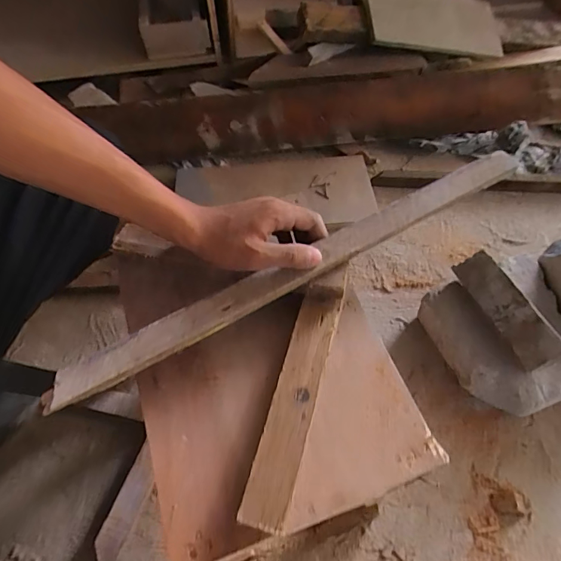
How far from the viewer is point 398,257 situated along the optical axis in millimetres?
746

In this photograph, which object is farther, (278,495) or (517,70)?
(517,70)

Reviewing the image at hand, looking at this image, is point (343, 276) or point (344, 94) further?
point (344, 94)

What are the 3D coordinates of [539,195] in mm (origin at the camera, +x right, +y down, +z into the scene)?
(509, -166, 834)

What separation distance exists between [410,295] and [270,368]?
0.390 m

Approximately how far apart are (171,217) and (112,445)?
0.360 meters

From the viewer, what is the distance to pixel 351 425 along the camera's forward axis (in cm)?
35.8

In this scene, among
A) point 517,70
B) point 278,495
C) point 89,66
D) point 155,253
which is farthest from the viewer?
point 89,66

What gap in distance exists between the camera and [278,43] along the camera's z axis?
931mm

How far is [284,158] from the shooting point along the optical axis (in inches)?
35.60

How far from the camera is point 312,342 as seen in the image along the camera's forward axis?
0.378 meters

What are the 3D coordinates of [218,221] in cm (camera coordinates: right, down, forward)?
(-5.6, -5.2, 38.0)

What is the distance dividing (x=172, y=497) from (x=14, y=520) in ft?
1.084

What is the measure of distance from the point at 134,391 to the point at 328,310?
0.342 meters

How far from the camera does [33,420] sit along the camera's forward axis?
0.601 meters

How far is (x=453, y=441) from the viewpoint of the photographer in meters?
0.567

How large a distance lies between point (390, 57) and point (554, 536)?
34.94 inches

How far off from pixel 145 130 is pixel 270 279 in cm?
66.4

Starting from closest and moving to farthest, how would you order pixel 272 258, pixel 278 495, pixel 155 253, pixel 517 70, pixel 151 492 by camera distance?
pixel 278 495 < pixel 272 258 < pixel 155 253 < pixel 151 492 < pixel 517 70

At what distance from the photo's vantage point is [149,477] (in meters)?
0.528

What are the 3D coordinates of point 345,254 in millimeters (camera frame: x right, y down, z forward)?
(60, -25, 398)

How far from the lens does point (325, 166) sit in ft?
2.766

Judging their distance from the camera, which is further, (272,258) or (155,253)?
(155,253)
